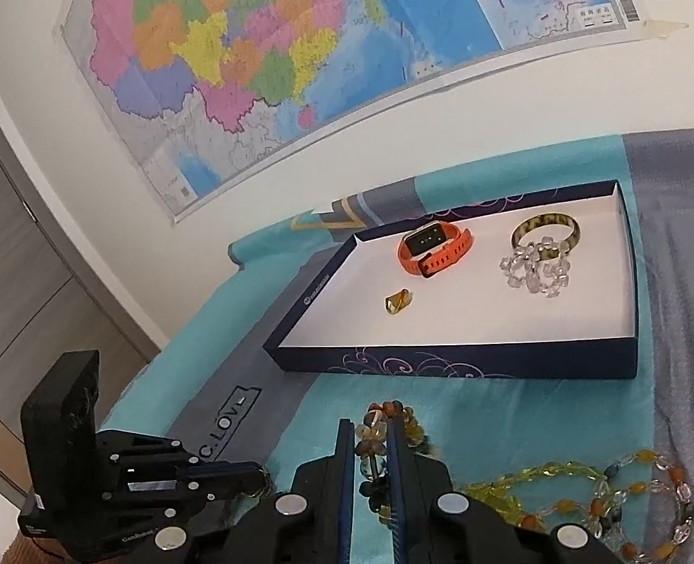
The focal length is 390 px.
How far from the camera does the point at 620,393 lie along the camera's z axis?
16.0 centimetres

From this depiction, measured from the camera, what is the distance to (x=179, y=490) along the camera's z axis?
0.669 feet

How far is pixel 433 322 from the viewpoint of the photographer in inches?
11.60

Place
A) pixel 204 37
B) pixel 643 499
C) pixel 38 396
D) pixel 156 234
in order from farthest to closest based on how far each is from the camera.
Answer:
1. pixel 156 234
2. pixel 204 37
3. pixel 38 396
4. pixel 643 499

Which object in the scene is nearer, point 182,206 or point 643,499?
point 643,499

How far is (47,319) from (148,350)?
46.7 cm

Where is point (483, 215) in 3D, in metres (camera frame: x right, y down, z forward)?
(0.130, -0.066, 0.355)

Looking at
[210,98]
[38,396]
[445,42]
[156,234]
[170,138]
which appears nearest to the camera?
[38,396]

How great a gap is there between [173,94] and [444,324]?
0.616m

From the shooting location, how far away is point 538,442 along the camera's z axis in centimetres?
16.8

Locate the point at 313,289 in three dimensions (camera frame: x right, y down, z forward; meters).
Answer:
(-0.035, 0.007, 0.401)

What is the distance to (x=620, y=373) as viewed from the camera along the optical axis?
0.163 metres

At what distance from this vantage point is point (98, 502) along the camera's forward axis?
0.574 feet

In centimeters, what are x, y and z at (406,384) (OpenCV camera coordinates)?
(4.0, 7.0, 25.6)

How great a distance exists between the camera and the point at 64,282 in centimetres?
123.1

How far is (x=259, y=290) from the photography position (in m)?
0.567

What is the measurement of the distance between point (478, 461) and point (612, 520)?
0.264 ft

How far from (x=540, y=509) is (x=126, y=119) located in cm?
92.5

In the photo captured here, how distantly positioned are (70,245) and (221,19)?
1234 millimetres

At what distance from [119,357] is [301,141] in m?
1.304

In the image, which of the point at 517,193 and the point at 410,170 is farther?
the point at 410,170

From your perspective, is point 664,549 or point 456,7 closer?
point 664,549

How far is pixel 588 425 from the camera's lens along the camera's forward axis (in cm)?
15.8
